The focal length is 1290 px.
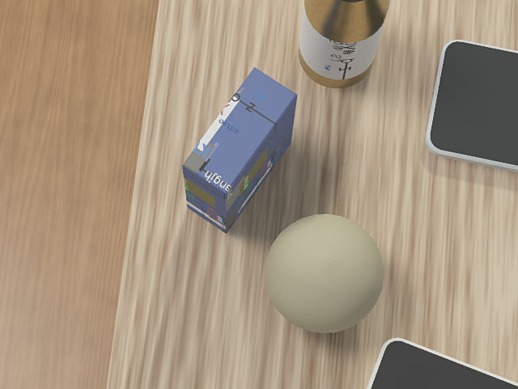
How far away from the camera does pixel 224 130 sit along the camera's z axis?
692 mm

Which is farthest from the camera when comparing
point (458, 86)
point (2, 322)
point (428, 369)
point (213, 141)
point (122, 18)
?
point (122, 18)

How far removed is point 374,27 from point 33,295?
85.3 cm

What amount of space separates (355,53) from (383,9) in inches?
1.49

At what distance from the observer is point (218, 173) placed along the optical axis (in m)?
0.685

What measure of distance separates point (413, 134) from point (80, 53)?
0.848 m

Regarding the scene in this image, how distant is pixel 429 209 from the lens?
770mm

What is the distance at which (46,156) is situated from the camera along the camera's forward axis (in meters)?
1.524

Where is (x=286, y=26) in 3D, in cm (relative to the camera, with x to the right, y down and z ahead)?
(1.7, -10.5, 80.2)

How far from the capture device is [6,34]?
1567 mm

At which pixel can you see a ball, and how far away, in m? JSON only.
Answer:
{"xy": [324, 273], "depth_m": 0.690}

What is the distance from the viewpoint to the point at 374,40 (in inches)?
29.06

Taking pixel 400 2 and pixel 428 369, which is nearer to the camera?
pixel 428 369

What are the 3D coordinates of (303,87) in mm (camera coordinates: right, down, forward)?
(27, -66, 791)

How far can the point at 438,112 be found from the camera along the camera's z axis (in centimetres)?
77.9

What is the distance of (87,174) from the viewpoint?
151.9 centimetres

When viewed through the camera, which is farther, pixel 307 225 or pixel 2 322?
pixel 2 322

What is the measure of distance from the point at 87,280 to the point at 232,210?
30.57 inches
